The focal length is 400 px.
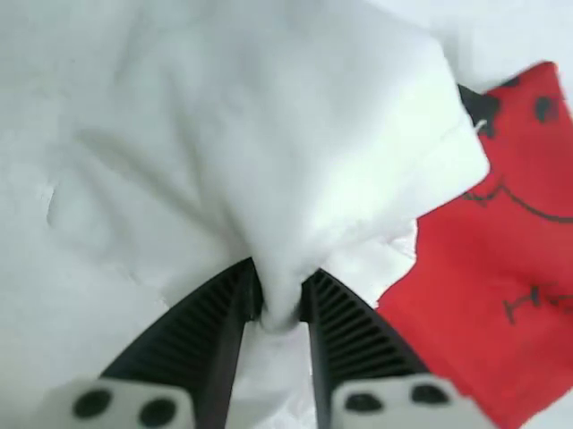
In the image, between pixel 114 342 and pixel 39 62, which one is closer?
pixel 39 62

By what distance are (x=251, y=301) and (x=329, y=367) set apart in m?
0.039

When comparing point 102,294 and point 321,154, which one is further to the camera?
point 102,294

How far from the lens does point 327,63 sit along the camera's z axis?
13.4 centimetres

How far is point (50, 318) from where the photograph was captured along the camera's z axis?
0.771 ft

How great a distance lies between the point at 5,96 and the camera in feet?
0.647

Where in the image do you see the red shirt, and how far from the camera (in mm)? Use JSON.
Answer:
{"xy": [484, 276], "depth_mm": 174}

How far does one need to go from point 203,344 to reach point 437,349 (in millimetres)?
123

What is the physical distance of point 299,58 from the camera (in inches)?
5.32

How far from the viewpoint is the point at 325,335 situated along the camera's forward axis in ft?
0.323

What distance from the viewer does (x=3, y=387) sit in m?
0.248

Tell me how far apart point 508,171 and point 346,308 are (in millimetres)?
96

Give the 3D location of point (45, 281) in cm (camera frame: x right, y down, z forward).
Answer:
(-14.1, 3.7, 22.8)

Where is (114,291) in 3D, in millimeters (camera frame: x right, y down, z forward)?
(-103, 44, 230)

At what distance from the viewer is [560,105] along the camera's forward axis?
0.159m

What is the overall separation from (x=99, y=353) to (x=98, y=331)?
0.61 inches

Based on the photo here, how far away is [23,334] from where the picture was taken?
238mm

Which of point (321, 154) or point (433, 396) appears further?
point (321, 154)
